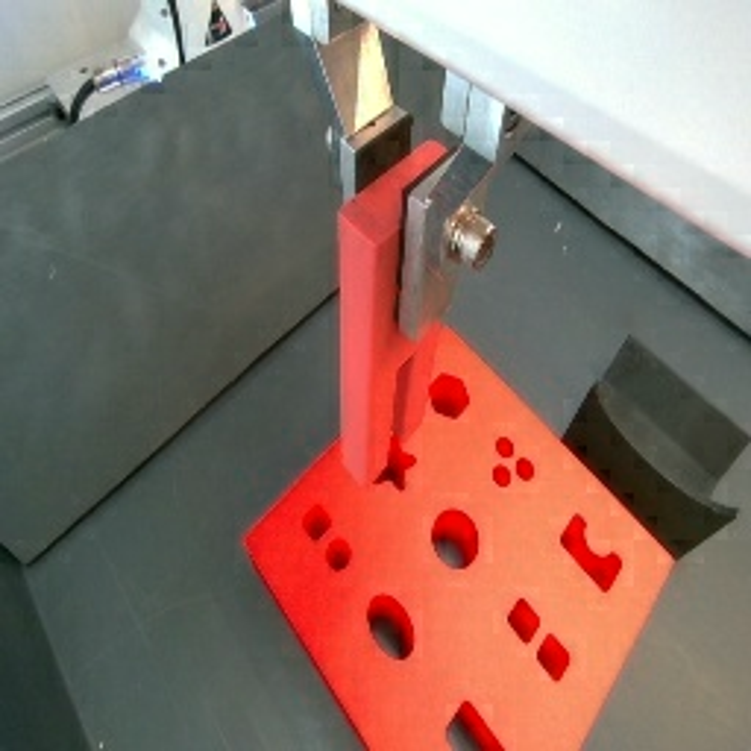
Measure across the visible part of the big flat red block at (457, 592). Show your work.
True span ≈ 22.9 cm
Edges: (344, 706), (582, 467)
Apparent span = √((582 − 344)² + (706 − 467)²) = 337 px
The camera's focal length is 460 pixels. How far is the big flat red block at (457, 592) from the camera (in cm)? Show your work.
Distance = focal length × true span / apparent span = 460 × 22.9 / 337 = 31.3 cm
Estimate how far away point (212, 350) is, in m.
0.433
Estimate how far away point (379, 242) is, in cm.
12.2
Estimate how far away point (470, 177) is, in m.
0.113
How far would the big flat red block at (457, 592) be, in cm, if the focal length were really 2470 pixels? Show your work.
Distance = focal length × true span / apparent span = 2470 × 22.9 / 337 = 167.8 cm
